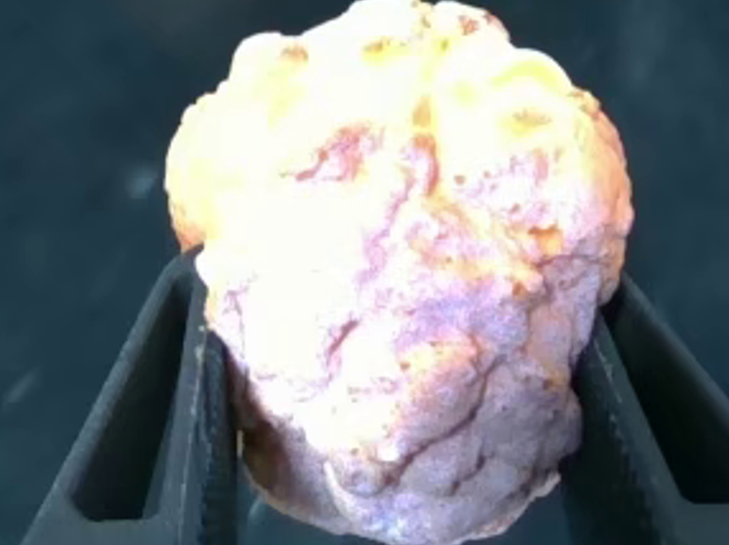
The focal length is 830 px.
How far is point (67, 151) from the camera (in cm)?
18.2
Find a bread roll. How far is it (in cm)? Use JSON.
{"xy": [401, 268], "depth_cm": 8.9}
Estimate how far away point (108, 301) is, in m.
0.180
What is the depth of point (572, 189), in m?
0.092
